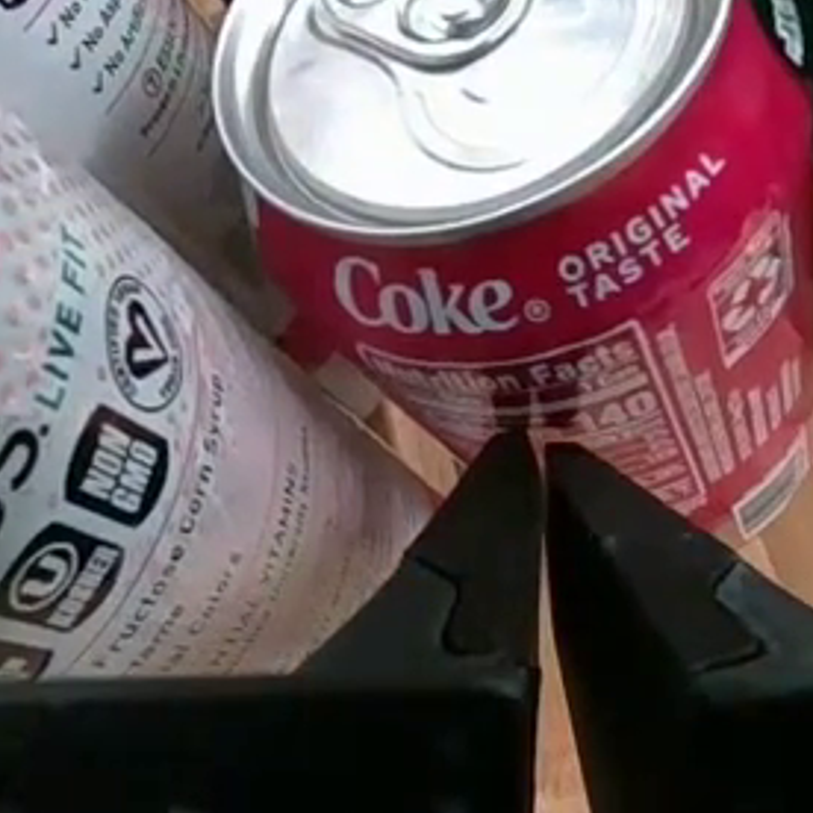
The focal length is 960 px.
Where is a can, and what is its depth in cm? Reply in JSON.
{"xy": [514, 101], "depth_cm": 8.3}
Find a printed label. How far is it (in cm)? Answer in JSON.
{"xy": [69, 499], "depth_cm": 6.7}
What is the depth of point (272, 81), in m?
0.09
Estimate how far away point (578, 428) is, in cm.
10.3
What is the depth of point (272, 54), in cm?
9.3
